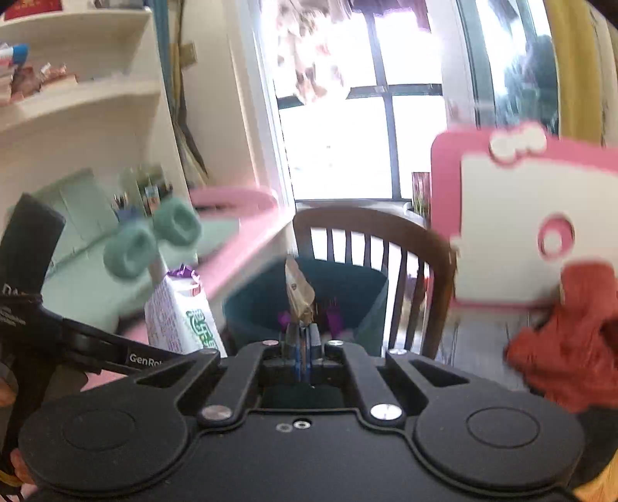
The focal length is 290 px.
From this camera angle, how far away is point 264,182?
0.90m

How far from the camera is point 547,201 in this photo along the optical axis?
1.546ft

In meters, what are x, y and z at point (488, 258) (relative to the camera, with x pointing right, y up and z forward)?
(0.437, 0.012, 0.585)

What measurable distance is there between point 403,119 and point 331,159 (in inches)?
27.69

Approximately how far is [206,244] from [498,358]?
26.80 inches

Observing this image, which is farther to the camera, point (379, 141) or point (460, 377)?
point (379, 141)

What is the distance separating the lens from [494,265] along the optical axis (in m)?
0.58

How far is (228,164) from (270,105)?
0.24 meters

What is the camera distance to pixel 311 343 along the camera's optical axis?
109mm

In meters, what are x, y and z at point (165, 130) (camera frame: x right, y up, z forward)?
(-0.437, 0.417, 0.760)

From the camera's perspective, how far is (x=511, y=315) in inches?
23.83

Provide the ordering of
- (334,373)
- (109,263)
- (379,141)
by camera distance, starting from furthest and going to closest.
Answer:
1. (379,141)
2. (109,263)
3. (334,373)

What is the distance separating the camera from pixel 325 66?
4.884 feet

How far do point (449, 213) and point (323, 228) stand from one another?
30.8 cm

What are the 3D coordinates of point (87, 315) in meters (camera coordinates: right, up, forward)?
(-0.377, -0.090, 0.387)

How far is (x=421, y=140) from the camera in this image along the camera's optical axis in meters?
1.97

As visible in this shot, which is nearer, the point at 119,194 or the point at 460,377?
the point at 460,377

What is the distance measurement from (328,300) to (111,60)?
3.321 ft

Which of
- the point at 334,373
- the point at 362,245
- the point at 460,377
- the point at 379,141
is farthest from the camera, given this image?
the point at 379,141

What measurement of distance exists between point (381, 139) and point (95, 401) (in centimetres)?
238.9

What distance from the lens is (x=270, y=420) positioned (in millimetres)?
56

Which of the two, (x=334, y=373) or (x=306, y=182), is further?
(x=306, y=182)

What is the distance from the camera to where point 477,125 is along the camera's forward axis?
2.015 feet
